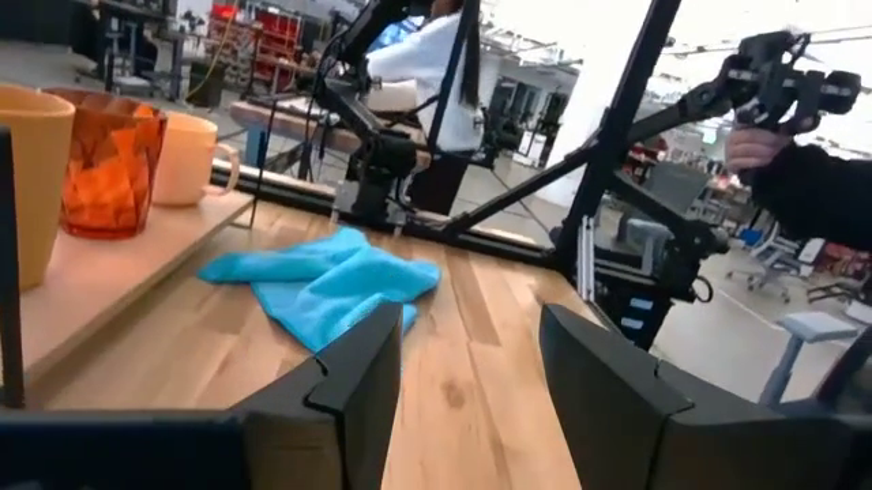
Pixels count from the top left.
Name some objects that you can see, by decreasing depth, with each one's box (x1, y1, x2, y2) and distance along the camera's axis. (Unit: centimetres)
office chair: [726, 223, 801, 304]; 440.5 cm
peach mug: [153, 112, 240, 206]; 47.3 cm
blue cloth: [199, 227, 440, 353]; 46.2 cm
orange glass cup: [45, 88, 166, 240]; 35.9 cm
wooden shelf board: [20, 192, 252, 382]; 32.1 cm
orange cup: [0, 84, 75, 290]; 25.3 cm

